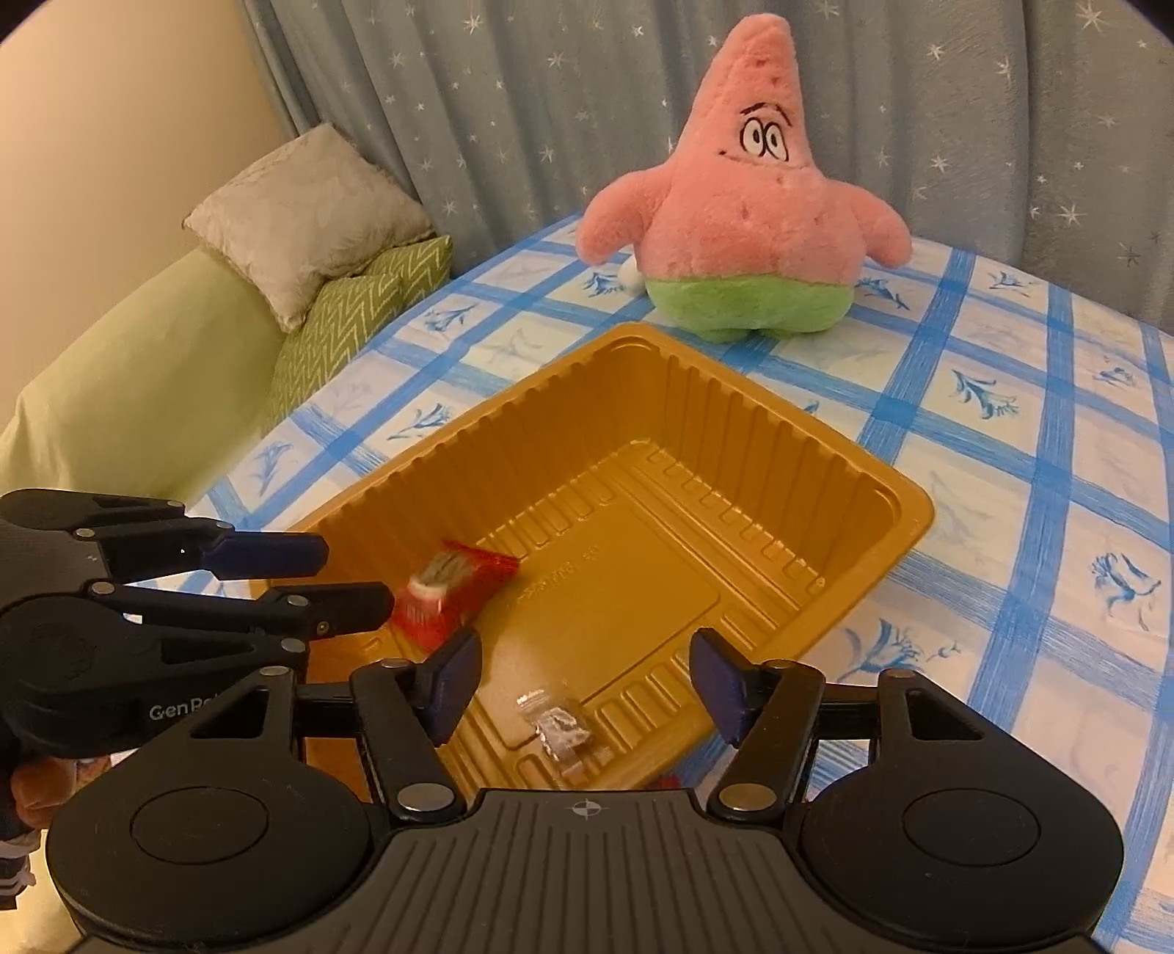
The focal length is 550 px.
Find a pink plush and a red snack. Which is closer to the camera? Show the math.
Pink plush: pixel (741, 221), depth: about 29.9 cm
Red snack: pixel (450, 588), depth: about 26.7 cm
Depths: 26.7 < 29.9
Answer: red snack
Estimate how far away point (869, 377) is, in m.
0.341
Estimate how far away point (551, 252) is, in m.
0.584
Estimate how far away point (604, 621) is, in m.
0.272
